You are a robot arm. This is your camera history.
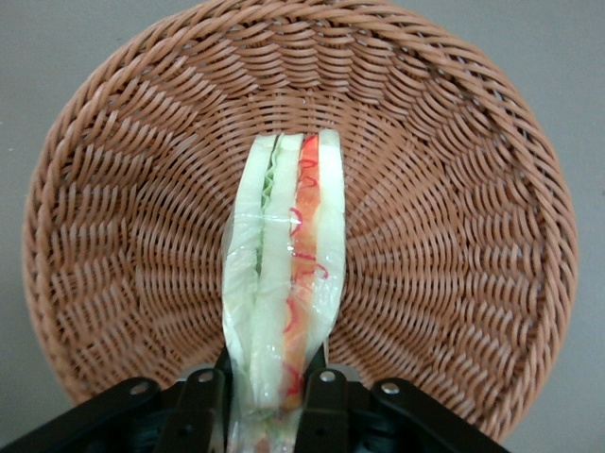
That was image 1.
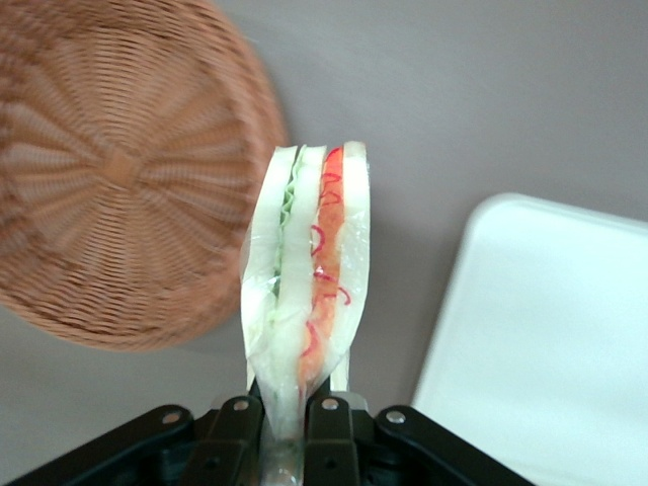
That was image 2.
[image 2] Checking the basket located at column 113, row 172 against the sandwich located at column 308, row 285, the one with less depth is the sandwich.
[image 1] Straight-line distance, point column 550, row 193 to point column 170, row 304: 9.0 inches.
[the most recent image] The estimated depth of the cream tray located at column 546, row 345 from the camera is 13.7 inches.
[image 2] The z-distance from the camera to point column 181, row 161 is 12.7 inches.
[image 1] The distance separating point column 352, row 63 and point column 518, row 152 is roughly 3.7 inches.
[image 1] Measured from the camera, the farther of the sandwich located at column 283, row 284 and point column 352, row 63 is point column 352, row 63.
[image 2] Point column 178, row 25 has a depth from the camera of 11.0 inches.
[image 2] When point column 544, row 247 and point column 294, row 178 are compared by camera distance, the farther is point column 544, row 247.
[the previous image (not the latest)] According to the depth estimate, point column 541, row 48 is 8.7 inches from the camera.
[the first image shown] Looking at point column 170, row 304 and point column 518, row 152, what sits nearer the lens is point column 518, row 152.
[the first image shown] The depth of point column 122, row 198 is 8.8 inches.
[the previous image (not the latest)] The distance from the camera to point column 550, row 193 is 6.9 inches.
